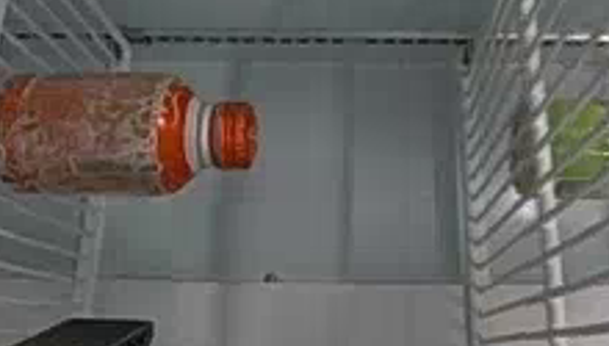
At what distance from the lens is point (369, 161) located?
1.598 ft

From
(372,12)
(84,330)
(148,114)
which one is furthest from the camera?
(372,12)

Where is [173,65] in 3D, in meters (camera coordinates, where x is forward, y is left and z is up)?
(0.518, 0.110, 0.092)

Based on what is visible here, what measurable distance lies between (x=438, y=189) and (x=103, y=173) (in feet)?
0.873

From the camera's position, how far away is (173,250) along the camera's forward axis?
485 millimetres

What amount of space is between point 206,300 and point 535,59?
0.289 metres

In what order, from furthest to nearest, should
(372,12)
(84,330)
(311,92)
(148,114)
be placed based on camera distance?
1. (311,92)
2. (372,12)
3. (148,114)
4. (84,330)

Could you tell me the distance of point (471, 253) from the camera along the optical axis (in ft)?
1.408

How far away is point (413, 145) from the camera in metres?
0.487

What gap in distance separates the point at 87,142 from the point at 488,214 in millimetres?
279

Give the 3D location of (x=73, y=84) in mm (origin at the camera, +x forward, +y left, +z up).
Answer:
(319, 117, 46)

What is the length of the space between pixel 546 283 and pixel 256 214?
26.5 cm

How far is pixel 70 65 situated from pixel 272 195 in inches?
7.16

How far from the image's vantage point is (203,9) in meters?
0.448

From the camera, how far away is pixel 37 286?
45.5 cm

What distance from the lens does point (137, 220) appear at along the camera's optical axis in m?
0.491

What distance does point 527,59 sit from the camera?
294mm

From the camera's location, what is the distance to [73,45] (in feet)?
1.555

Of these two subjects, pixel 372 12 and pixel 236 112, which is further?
pixel 372 12

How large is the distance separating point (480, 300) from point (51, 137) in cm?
29.4

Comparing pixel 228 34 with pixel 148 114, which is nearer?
pixel 148 114

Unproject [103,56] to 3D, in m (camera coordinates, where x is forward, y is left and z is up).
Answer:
(0.493, 0.158, 0.094)

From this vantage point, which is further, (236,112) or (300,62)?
(300,62)
